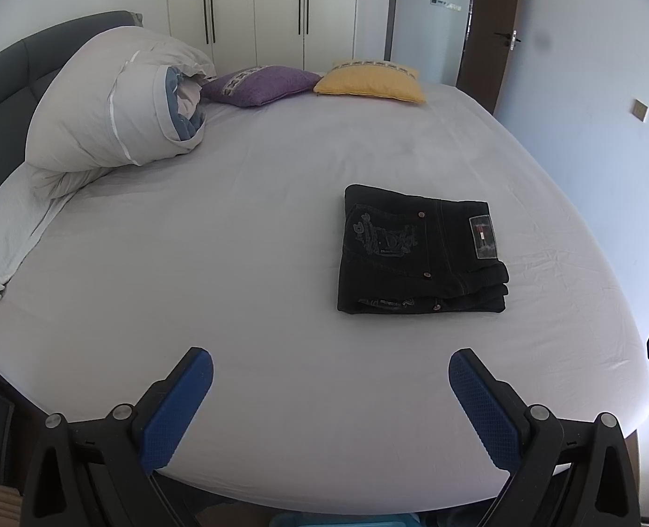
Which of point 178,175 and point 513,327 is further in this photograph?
point 178,175

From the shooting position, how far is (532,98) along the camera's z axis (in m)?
1.513

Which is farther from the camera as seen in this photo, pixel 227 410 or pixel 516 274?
pixel 516 274

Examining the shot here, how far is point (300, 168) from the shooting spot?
0.627m

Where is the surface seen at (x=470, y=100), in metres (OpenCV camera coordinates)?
(0.715, -0.824, 1.148)

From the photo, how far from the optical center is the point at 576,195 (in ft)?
4.051

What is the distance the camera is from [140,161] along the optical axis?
0.636 m

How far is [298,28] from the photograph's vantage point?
5.990ft

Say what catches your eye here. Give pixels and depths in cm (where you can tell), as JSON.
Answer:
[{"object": "grey headboard", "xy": [7, 65]}, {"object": "white bed sheet", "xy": [255, 247], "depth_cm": 46.0}, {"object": "yellow cushion", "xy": [371, 84], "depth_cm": 97.5}, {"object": "white pillow", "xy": [2, 243]}, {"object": "purple cushion", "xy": [259, 84], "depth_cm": 92.9}, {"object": "rolled duvet", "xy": [114, 117], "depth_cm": 48.4}]

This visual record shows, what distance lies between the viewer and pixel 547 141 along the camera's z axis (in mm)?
1446

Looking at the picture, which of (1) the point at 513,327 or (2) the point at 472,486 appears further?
(1) the point at 513,327

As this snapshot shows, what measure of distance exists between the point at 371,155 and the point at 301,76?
65.9cm

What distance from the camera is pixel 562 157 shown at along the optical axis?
1.315 m

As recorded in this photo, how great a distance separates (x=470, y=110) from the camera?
101.1cm

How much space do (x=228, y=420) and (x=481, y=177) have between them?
71.1cm

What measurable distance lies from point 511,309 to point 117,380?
57.4cm

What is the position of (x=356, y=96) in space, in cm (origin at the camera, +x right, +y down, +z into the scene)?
(12.4, -68.3, 103.7)

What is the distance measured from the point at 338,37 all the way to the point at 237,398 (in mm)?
2593
